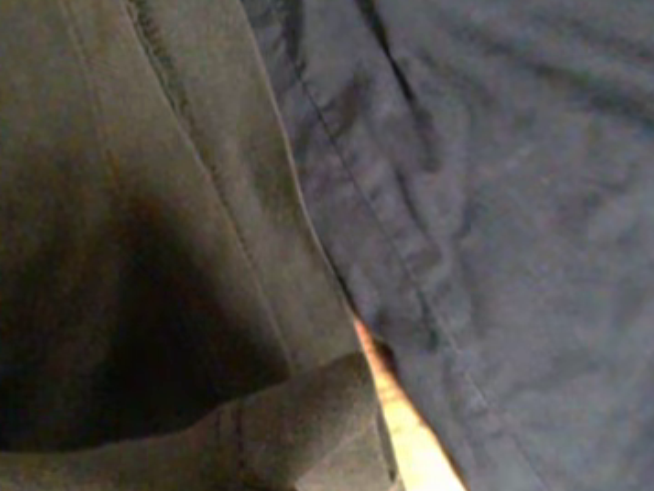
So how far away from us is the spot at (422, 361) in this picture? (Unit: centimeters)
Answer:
17.1 cm
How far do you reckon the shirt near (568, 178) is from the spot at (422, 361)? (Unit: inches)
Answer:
2.4 in
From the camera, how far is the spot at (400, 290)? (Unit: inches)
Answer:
6.7 in
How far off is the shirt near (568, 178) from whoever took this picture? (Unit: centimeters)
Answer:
16.4 cm
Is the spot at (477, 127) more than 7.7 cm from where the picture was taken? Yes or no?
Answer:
yes
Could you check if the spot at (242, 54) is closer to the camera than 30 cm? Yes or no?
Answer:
yes
